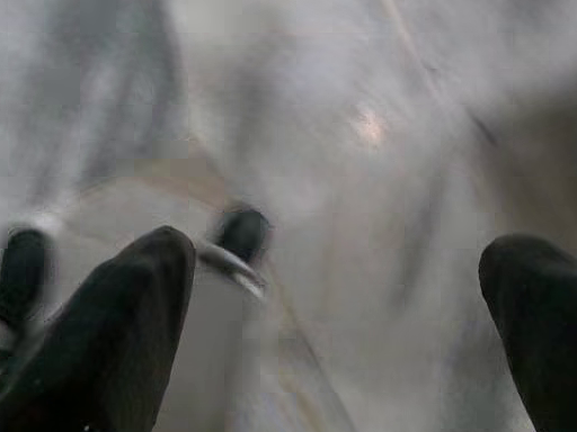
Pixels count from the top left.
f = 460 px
- closer: the surface at (560, 369) or the surface at (64, 263): The surface at (560, 369).
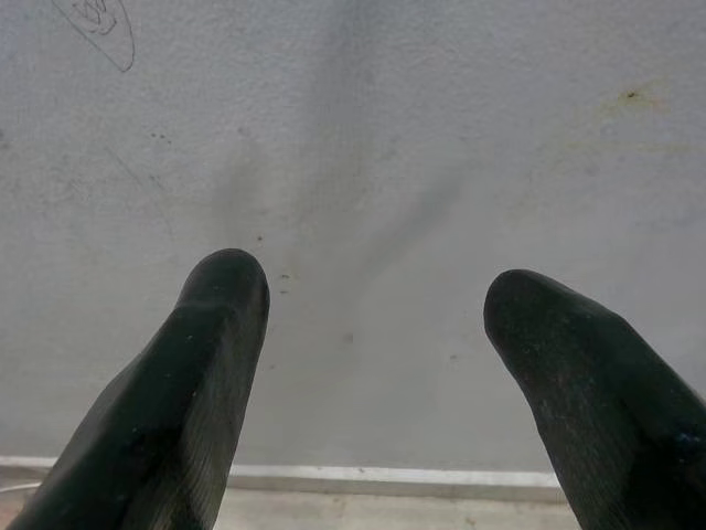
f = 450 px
- closer: the surface at (252, 303) or the surface at (380, 322): The surface at (252, 303).
